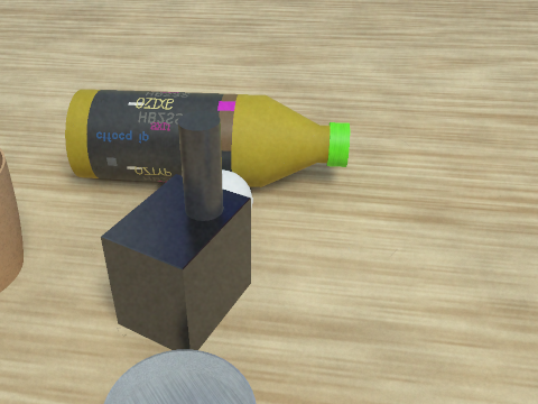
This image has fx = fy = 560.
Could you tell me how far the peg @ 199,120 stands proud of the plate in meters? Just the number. 0.05
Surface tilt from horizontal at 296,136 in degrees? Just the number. 53
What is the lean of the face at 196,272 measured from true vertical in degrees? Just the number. 0
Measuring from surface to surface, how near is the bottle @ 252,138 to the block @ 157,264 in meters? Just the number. 0.06
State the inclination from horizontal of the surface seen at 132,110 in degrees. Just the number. 28
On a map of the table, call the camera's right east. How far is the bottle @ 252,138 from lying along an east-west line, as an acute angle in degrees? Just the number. 4
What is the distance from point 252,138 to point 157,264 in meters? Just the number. 0.14
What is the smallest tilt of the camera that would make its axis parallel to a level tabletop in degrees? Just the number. 36
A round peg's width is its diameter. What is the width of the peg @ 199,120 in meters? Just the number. 0.02
